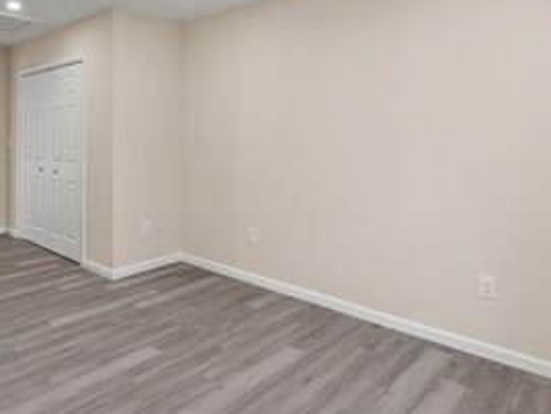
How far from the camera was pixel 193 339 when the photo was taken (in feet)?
9.52

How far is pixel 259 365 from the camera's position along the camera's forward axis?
266 centimetres

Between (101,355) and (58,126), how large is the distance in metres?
2.79

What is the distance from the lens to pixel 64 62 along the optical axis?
13.7 ft

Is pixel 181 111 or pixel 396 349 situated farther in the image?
pixel 181 111

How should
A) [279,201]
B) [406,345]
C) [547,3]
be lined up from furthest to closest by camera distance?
1. [279,201]
2. [406,345]
3. [547,3]

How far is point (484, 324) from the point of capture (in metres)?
2.97

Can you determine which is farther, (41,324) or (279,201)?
(279,201)

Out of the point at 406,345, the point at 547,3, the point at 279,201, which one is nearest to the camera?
the point at 547,3

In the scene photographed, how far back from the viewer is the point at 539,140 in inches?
105

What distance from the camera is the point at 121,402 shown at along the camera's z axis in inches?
85.7

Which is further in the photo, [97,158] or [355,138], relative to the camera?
[97,158]

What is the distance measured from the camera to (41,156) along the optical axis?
4671 mm

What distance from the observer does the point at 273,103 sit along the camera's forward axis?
373cm

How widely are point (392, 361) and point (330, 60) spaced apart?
6.67ft

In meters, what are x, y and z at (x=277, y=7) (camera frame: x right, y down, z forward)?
(-0.02, -1.66, 3.61)

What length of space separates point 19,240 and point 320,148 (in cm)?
383

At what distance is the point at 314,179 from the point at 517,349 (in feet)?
5.18

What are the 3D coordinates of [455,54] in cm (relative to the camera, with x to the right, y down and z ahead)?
(102, -94, 286)

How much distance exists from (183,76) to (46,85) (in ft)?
5.23

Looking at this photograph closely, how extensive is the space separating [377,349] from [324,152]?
4.52 feet

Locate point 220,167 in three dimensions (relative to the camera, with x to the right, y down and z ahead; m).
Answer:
(-0.56, -0.39, 4.14)

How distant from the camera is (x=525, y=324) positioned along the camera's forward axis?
2838mm
